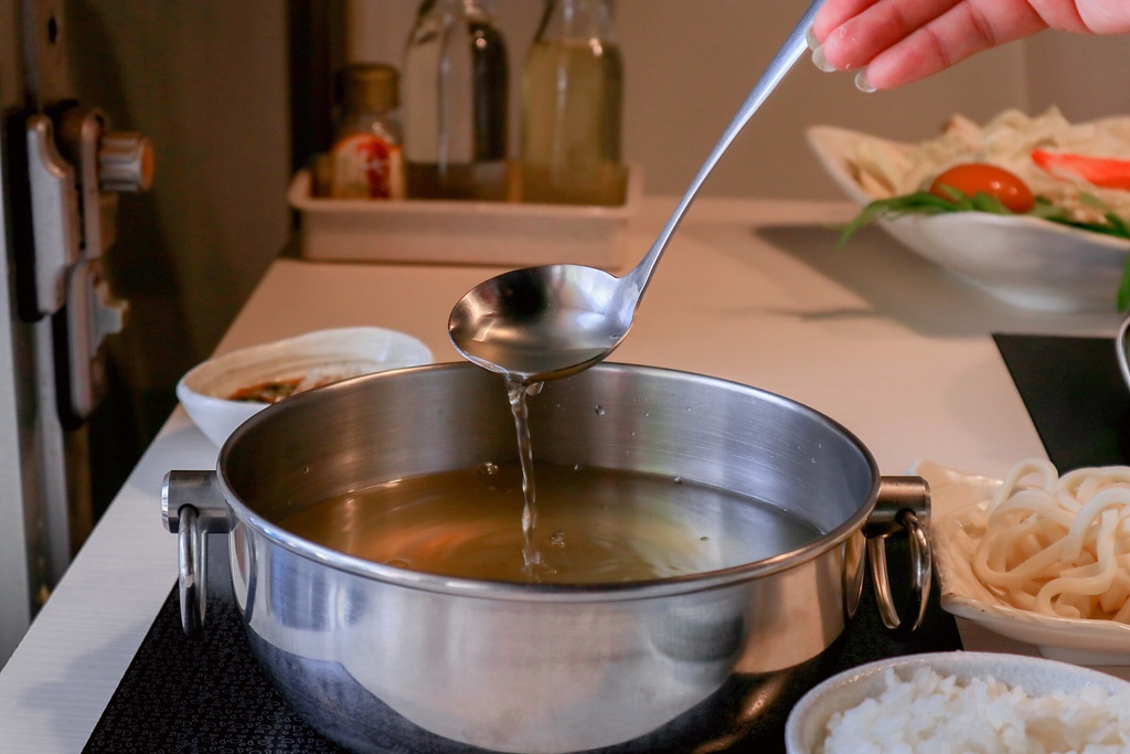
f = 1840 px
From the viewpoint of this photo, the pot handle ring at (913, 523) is 26.1 inches away.
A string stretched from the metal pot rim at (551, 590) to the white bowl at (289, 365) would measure 13.9 inches.
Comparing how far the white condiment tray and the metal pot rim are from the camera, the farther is the white condiment tray.
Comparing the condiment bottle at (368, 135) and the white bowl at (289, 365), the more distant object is the condiment bottle.
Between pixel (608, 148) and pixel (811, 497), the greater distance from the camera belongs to pixel (608, 148).
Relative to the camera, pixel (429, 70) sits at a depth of 45.3 inches.
